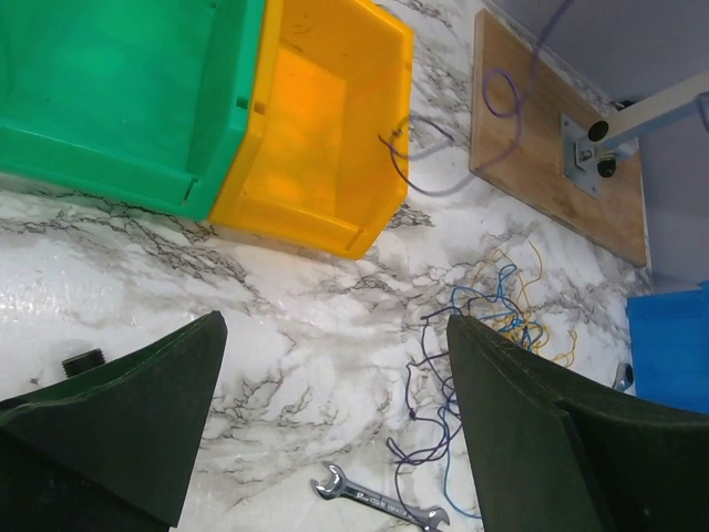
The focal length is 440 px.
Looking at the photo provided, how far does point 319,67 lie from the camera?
0.37 metres

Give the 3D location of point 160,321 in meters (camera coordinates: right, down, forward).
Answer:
(-0.124, 0.032, 0.271)

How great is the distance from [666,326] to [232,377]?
0.64 meters

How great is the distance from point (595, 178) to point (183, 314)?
61.2 centimetres

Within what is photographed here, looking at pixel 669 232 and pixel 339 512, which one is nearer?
pixel 339 512

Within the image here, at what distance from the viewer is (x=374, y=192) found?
0.32 metres

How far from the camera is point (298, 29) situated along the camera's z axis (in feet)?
1.09

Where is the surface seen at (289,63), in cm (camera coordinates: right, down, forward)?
(-5.6, -17.0, 35.4)

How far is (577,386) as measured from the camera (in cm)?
8.5

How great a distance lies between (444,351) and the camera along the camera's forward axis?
1.376 feet

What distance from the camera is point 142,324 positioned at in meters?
0.27

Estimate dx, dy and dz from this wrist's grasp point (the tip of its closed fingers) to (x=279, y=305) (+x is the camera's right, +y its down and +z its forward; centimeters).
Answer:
(-5.1, 0.6, 17.3)

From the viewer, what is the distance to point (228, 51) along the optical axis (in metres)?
0.26

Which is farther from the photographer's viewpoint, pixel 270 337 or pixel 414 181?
pixel 414 181

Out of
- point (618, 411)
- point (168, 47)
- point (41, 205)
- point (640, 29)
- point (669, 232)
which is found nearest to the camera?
point (618, 411)

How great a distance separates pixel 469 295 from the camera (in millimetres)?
453

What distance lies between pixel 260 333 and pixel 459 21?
0.45 m

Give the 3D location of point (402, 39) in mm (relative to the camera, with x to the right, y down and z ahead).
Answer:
(35, -177, 329)

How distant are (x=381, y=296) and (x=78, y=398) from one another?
31.5 centimetres

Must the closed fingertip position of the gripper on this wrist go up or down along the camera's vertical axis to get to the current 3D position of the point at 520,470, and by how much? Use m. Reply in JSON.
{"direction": "down", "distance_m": 0.022}

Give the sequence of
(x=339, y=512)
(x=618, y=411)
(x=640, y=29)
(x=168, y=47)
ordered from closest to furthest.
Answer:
(x=618, y=411) → (x=168, y=47) → (x=339, y=512) → (x=640, y=29)

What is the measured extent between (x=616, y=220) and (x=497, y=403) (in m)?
0.69

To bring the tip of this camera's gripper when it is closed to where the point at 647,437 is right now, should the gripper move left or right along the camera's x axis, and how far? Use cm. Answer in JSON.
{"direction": "right", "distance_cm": 4.1}

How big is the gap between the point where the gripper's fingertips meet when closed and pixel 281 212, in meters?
0.15

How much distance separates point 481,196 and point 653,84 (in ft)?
1.62

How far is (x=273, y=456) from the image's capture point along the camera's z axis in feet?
0.99
